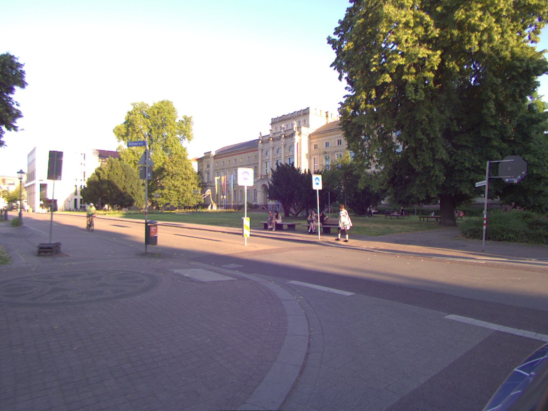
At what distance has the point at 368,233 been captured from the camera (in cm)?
1831

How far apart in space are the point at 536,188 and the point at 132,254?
22236 mm

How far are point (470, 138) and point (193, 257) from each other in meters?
19.3

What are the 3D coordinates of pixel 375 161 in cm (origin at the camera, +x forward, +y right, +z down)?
(2373, 687, -293)

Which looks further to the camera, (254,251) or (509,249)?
(509,249)

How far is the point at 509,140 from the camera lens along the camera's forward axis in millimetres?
21902

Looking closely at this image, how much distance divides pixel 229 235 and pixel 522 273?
41.5ft

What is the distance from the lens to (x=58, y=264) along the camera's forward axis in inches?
309

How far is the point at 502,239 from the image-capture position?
52.7ft

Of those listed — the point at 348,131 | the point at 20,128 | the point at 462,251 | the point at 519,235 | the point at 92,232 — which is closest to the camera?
the point at 20,128

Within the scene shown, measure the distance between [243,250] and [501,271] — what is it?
731 cm

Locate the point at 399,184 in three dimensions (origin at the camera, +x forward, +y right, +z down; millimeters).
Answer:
(25679, 9207, -1477)

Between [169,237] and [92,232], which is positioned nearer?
[169,237]

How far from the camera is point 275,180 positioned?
32971 millimetres

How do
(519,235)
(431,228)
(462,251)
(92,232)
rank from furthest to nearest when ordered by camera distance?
(431,228) → (92,232) → (519,235) → (462,251)

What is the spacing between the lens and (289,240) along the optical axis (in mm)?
16120

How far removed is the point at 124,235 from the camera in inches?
691

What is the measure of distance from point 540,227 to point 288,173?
741 inches

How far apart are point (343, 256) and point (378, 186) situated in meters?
17.7

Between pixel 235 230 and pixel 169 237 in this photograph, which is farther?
pixel 235 230

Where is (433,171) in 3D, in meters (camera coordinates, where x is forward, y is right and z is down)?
(21.93, 9.93, -2.08)

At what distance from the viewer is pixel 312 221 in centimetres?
1912

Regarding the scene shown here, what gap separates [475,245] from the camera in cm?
1428
